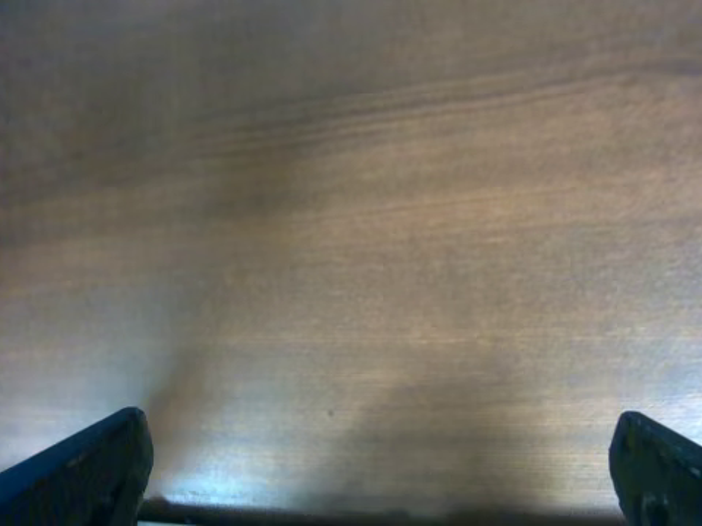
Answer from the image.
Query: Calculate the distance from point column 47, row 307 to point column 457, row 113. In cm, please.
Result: 46.7 cm.
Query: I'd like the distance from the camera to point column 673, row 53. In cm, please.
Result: 32.4 cm.
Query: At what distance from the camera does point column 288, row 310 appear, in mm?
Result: 418 mm.
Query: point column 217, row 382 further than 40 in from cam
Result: No.
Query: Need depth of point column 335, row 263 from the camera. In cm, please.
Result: 40.6 cm.
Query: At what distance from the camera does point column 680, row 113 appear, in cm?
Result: 31.9 cm.
